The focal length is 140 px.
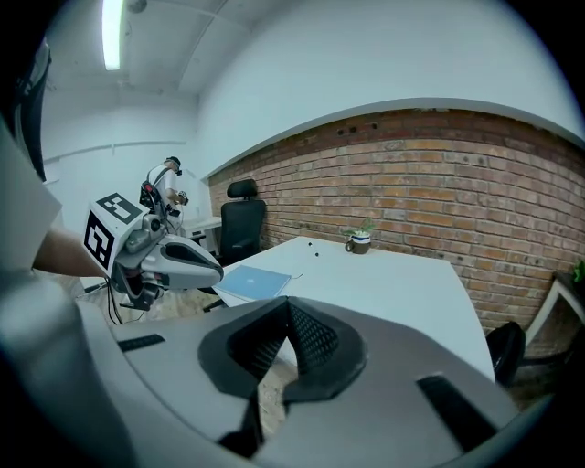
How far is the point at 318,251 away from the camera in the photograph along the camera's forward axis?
63.5 centimetres

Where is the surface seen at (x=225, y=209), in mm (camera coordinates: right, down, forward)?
(-676, -215, 1367)

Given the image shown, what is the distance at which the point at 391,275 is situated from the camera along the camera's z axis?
1.281 ft

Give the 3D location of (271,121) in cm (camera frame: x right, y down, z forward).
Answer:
(-12.7, -77.7, 83.1)

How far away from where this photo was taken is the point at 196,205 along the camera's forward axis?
6.988 feet

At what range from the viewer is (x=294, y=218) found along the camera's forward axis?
1061 millimetres

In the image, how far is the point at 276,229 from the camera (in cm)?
122.7

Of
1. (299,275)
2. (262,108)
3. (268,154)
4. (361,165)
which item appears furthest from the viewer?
(268,154)

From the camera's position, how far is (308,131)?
816 millimetres

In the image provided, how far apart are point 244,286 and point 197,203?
237.0 centimetres

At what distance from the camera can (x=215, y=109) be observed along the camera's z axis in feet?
4.54

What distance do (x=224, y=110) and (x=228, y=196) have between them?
106.8 centimetres

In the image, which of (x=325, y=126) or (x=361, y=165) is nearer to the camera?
(x=361, y=165)

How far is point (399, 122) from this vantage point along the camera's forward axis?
1.543ft

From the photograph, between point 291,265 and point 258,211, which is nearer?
point 291,265

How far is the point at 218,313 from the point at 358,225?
0.81 meters

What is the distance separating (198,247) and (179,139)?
2.85 metres

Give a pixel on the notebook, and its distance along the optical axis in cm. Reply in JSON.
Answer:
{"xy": [257, 281], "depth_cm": 42.1}
